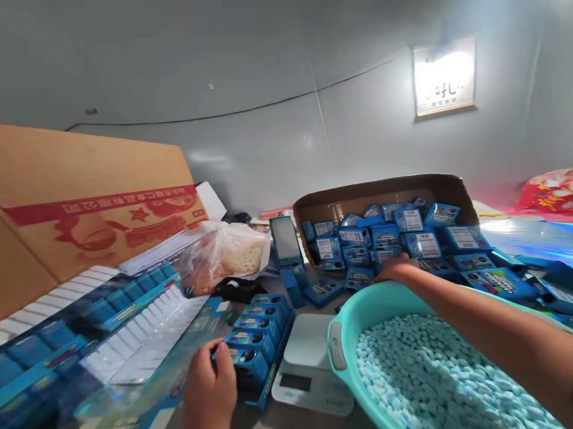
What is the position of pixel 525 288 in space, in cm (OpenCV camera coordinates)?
(47.4, 19.5, 33.7)

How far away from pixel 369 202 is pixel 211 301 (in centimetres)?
67.8

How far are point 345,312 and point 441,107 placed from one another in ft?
4.550

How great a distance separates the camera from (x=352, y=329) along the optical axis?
1.109 ft

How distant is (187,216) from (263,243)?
0.369 meters

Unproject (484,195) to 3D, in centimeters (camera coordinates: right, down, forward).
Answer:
(151.9, -19.0, 132.7)

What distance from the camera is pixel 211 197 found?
118.8cm

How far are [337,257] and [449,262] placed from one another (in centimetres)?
30.1

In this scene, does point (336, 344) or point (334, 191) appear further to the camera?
point (334, 191)

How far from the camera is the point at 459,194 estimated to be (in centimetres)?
52.5

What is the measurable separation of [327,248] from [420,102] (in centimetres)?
116.3

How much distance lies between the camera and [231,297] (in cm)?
58.8

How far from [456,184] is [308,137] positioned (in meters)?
0.898

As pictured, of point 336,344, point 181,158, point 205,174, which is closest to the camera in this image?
point 336,344

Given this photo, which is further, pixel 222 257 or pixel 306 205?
pixel 222 257

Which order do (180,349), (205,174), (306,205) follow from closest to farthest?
(180,349)
(306,205)
(205,174)

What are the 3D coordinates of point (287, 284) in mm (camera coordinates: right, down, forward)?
(3, 250, 504)

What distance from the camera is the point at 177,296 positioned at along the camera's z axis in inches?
23.87

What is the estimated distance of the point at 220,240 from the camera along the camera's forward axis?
763 mm

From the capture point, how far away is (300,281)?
577mm

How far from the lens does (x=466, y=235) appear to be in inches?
19.14

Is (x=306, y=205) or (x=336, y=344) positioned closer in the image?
(x=336, y=344)

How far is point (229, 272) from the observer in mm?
719
